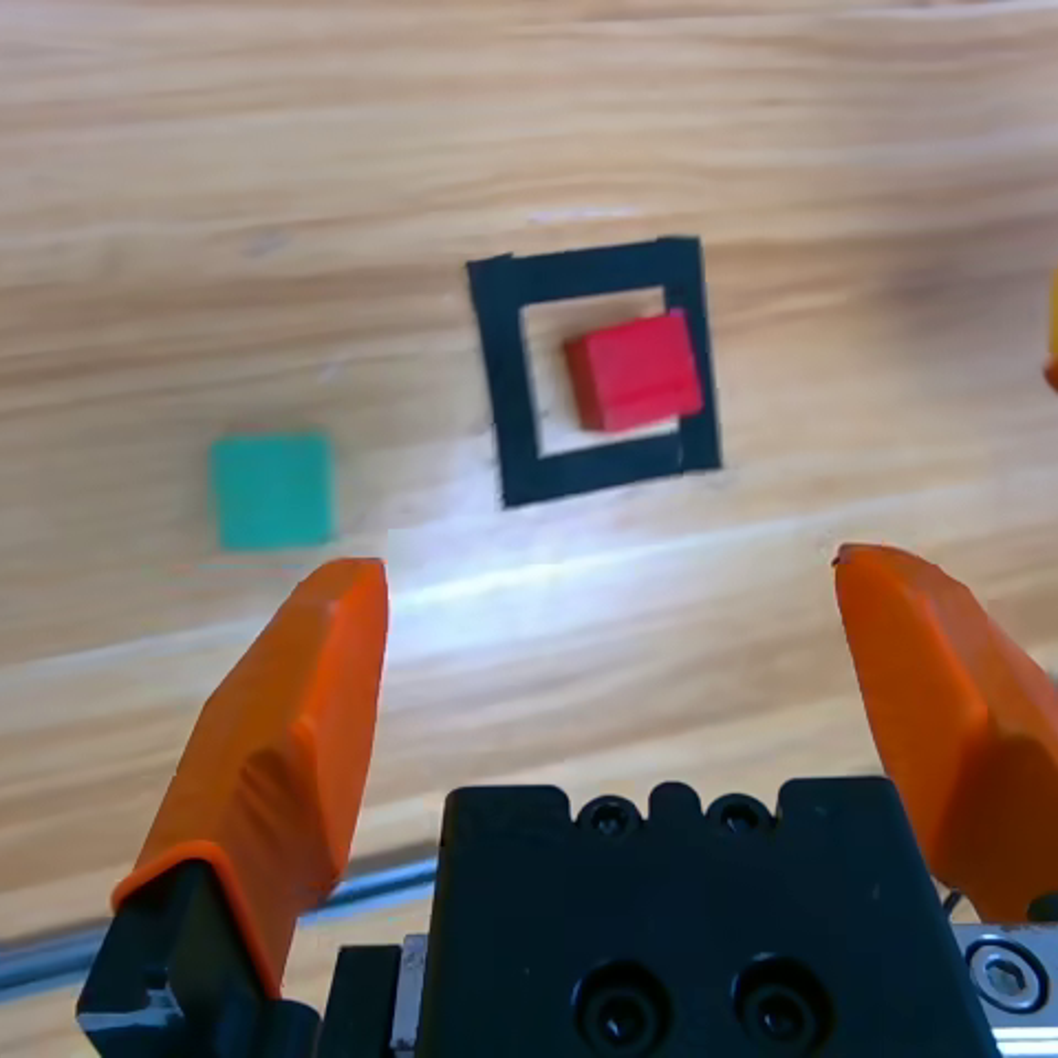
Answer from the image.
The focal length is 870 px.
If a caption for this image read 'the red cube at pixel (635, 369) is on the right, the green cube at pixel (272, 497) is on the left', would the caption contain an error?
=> No
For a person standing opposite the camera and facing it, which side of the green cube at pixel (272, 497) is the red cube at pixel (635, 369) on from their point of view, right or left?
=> Left
